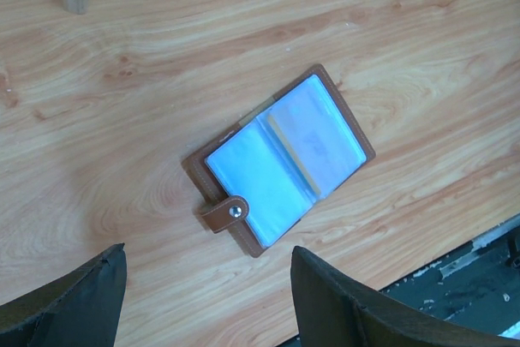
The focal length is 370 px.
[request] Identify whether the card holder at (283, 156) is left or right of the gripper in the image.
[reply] Right.
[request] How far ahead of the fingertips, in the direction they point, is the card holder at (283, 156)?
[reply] Around 15.7cm.
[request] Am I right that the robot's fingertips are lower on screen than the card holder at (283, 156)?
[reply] Yes.
